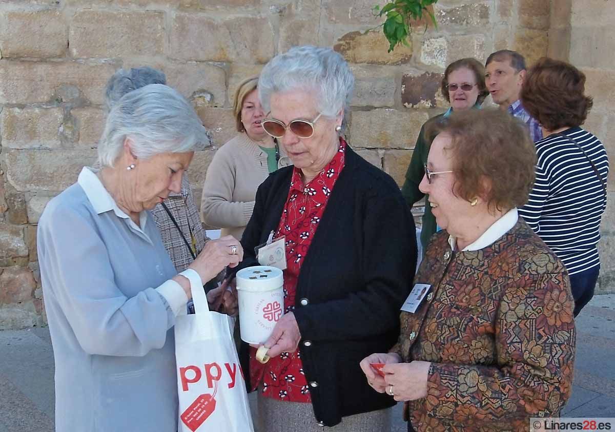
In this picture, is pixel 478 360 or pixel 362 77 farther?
pixel 362 77

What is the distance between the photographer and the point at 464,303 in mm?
1547

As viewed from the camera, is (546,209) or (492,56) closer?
(546,209)

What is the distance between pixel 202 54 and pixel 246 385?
111 inches

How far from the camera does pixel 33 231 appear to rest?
13.4ft

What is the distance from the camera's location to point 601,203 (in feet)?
9.46

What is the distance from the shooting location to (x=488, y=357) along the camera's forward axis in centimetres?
152

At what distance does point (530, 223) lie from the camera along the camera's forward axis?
9.19ft

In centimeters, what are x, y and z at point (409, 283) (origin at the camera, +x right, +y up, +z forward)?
(30, -20, 177)

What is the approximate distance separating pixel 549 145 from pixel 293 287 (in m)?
1.59

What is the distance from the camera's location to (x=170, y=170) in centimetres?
167

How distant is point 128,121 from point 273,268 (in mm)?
561

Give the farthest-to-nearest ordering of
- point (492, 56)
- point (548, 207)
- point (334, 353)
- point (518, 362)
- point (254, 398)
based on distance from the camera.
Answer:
point (492, 56)
point (254, 398)
point (548, 207)
point (334, 353)
point (518, 362)

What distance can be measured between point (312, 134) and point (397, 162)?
3.02 meters

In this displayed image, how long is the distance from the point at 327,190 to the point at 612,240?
4.18 meters

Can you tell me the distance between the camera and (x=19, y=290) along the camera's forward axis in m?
4.11

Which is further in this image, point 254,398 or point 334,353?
point 254,398

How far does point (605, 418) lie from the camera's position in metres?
3.08

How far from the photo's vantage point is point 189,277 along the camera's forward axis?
1653mm

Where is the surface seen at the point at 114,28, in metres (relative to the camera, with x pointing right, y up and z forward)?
(-1.27, 1.23, 3.99)

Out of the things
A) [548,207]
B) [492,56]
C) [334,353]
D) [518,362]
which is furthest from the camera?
[492,56]

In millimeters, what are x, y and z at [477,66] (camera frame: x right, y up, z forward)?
(1183, 1039, 4223)

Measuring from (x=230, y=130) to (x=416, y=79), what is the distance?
4.87 feet
